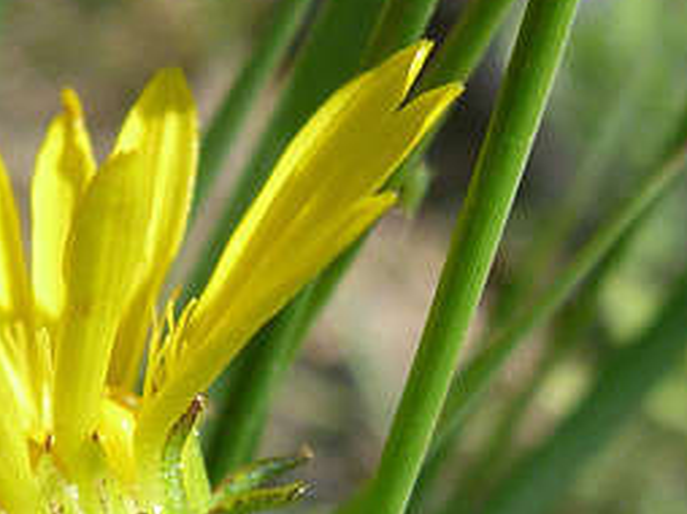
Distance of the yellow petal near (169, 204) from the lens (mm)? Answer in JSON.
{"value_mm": 76}

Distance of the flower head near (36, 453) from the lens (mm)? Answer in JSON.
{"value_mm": 72}

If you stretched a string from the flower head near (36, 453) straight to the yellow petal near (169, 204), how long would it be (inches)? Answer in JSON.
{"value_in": 0.4}

